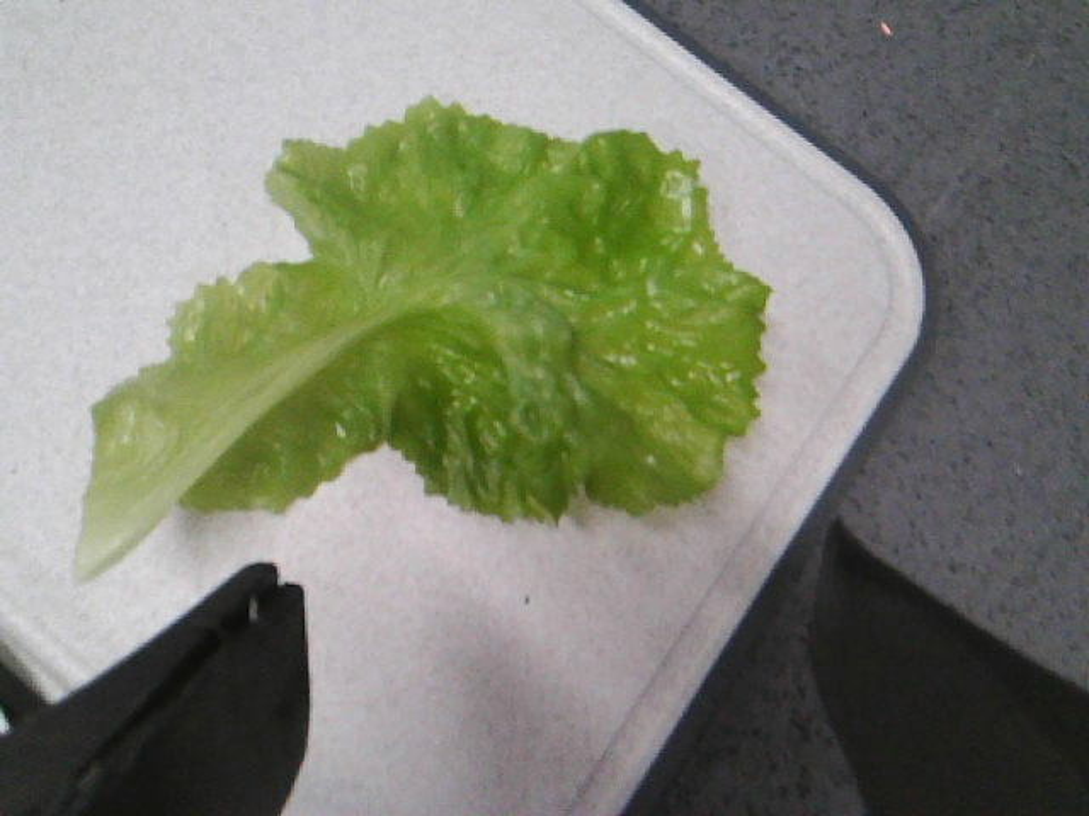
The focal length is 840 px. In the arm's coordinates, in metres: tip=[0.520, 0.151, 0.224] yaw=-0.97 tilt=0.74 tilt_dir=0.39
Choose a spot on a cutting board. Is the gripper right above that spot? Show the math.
Cutting board: pixel (507, 670)
Where the gripper would land: (490, 656)
Gap right in the picture: about 0.004 m
Gap up in the picture: about -0.004 m
Picture right, in the arm's axes = (cos(yaw), sin(yaw)) = (cos(-0.97), sin(-0.97)) = (0.565, -0.825)
Picture up, in the arm's axes = (-sin(yaw), cos(yaw)) = (0.825, 0.565)
Move = gap right * picture right + gap up * picture up = 0.004 * (0.565, -0.825) + (-0.004) * (0.825, 0.565) = (-0.001, -0.006) m
Target = tip + move = (0.520, 0.151) + (-0.001, -0.006) = (0.519, 0.145) m
Length of the move = sqrt((-0.001)^2 + (-0.006)^2) = 0.006 m
Lined up (within 0.02 m)? 0.006 < 0.02, so yes
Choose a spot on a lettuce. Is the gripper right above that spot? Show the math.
Lettuce: pixel (519, 310)
Where the gripper would land: (490, 656)
Gap right in the picture: about 0.002 m
Gap up in the picture: about 0.076 m
Picture right, in the arm's axes = (cos(yaw), sin(yaw)) = (cos(-0.97), sin(-0.97)) = (0.565, -0.825)
Picture up, in the arm's axes = (-sin(yaw), cos(yaw)) = (0.825, 0.565)
Move = gap right * picture right + gap up * picture up = 0.002 * (0.565, -0.825) + 0.076 * (0.825, 0.565) = (0.064, 0.041) m
Target = tip + move = (0.520, 0.151) + (0.064, 0.041) = (0.584, 0.192) m
Length of the move = sqrt(0.064^2 + 0.041^2) = 0.076 m
Lined up (within 0.02 m)? 0.076 >= 0.02, so no
